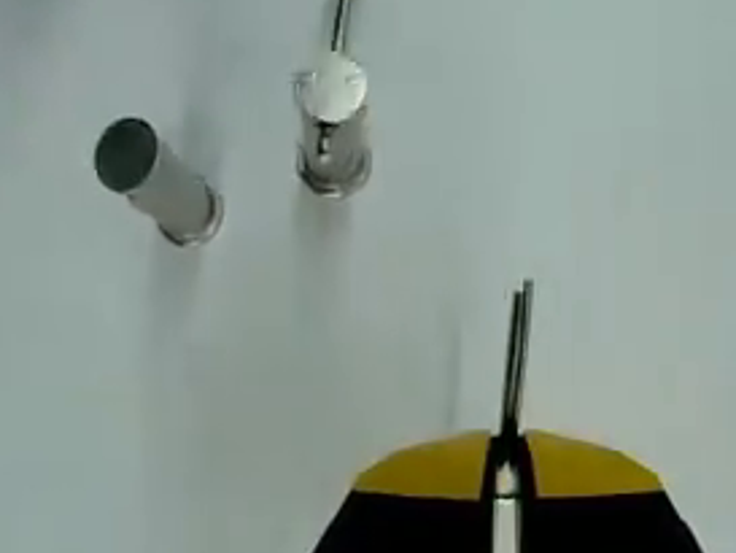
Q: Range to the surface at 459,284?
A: About 20.6 cm from the camera.
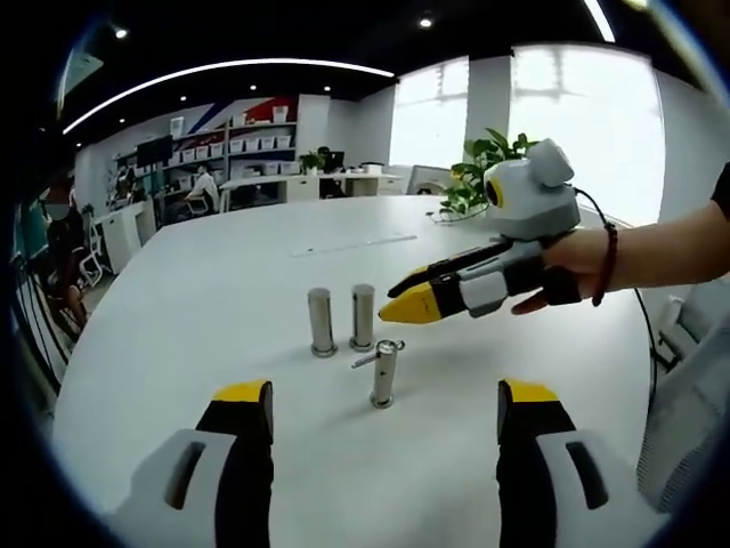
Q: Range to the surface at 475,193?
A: About 72.9 cm from the camera.
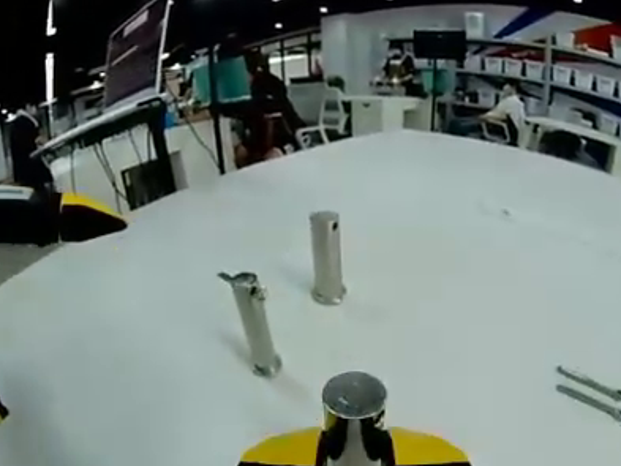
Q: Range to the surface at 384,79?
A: About 436.4 cm from the camera.
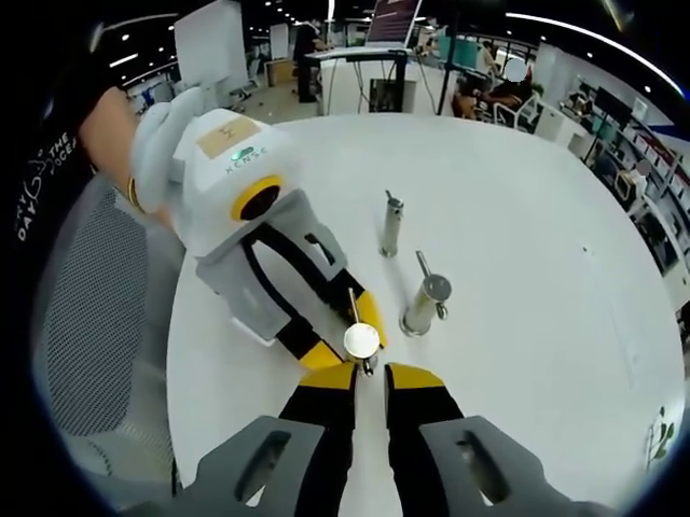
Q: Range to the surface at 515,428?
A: About 12.5 cm from the camera.
